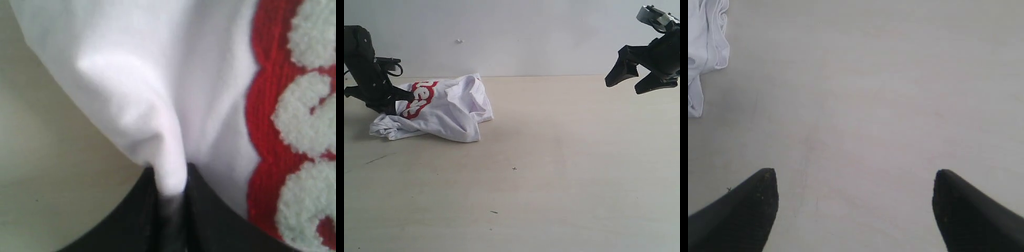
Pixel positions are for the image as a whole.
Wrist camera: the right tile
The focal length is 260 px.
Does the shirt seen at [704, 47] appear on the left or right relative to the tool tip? The shirt seen at [704, 47]? left.
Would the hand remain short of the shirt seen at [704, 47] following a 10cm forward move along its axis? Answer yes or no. yes
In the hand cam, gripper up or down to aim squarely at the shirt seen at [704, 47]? Up, in its own frame.
